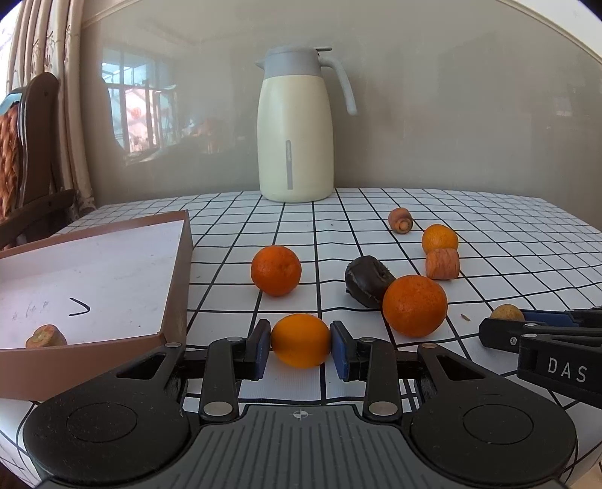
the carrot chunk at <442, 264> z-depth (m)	0.222
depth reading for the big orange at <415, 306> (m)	0.156
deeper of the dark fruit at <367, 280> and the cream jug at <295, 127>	cream jug
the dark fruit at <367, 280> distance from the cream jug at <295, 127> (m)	0.314
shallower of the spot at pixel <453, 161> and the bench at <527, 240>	bench at <527, 240>
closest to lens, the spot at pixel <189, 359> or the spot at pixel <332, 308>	spot at pixel <189, 359>
